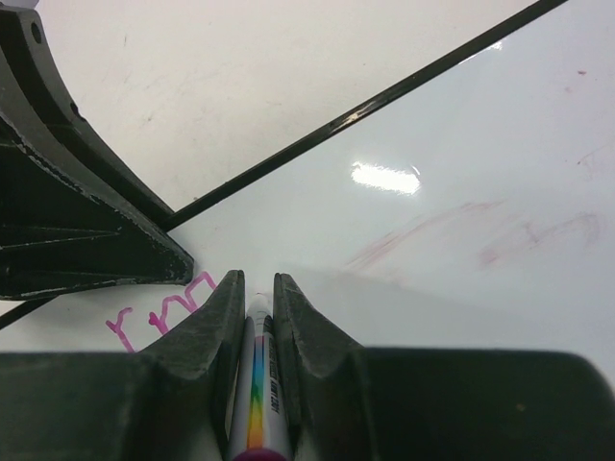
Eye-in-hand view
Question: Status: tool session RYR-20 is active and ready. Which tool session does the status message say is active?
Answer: The active tool session is RYR-20.

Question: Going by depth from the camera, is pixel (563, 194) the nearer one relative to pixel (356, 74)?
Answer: Yes

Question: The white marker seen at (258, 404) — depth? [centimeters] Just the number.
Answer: 7.9

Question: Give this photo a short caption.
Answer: Gripper writing on a whiteboard

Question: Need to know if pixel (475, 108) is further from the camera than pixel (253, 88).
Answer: No

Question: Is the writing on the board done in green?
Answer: No, the writing on the board is pink.

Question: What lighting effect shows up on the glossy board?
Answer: A bright glare spot

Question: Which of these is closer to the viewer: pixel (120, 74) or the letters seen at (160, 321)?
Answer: letters seen at (160, 321)

